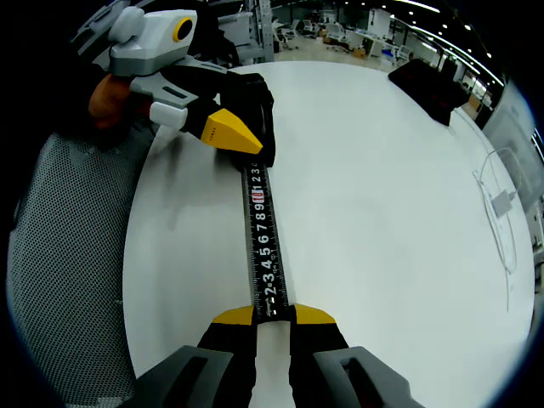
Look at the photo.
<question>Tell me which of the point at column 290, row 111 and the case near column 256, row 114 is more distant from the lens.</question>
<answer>The point at column 290, row 111</answer>
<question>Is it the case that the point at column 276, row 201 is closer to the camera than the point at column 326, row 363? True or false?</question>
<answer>False</answer>
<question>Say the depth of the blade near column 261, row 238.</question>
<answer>Roughly 127mm</answer>
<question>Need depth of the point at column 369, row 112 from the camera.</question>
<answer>Roughly 231mm</answer>
